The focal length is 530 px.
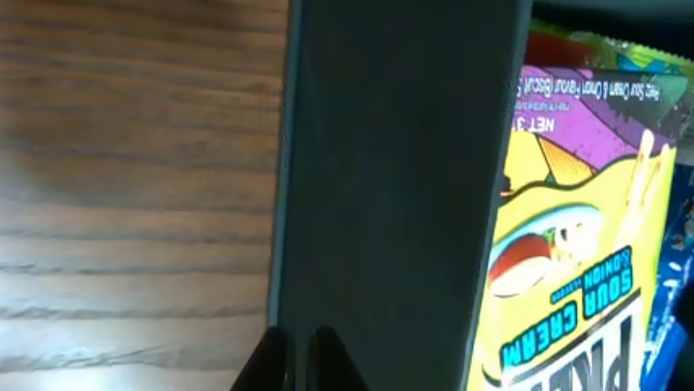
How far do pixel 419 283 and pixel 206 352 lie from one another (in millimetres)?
86

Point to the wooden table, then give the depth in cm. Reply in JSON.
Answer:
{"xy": [18, 117], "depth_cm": 11.9}

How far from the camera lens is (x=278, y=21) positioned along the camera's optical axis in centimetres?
14.6

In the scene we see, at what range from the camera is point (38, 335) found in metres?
0.137

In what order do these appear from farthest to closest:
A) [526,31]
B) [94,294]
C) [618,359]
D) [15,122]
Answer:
[618,359] > [94,294] > [15,122] > [526,31]

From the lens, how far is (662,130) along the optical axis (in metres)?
0.155

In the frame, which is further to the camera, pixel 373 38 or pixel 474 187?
pixel 373 38

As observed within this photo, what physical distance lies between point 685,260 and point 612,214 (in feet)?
0.297

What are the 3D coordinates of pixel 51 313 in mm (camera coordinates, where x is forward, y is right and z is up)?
(137, -80, -32)

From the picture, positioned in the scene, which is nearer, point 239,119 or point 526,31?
point 526,31

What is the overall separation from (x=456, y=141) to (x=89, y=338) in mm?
115

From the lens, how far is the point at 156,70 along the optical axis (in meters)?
0.133

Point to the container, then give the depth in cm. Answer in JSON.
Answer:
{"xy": [406, 166], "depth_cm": 11.4}

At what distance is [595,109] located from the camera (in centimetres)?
13.5

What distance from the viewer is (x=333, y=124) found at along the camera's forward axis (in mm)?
137

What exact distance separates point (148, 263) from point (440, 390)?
86mm

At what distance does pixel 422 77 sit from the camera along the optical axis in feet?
0.354

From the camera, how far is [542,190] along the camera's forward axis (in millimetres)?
128

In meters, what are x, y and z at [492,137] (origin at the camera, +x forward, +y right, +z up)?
(0.094, 0.025, 0.010)
